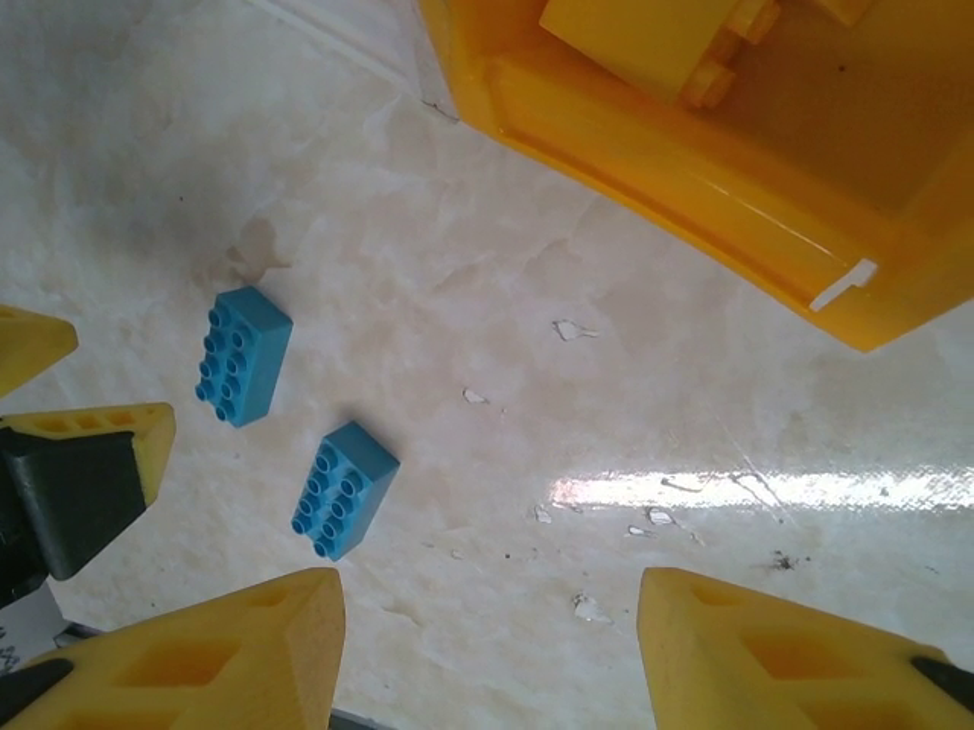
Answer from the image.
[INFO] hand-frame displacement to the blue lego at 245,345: 10.8 centimeters to the left, 3.4 centimeters down, 17.8 centimeters forward
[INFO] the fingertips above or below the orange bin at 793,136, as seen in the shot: below
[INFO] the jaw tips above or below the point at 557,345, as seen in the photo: below
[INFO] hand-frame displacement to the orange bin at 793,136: 7.7 centimeters to the right, 6.1 centimeters up, 9.2 centimeters forward
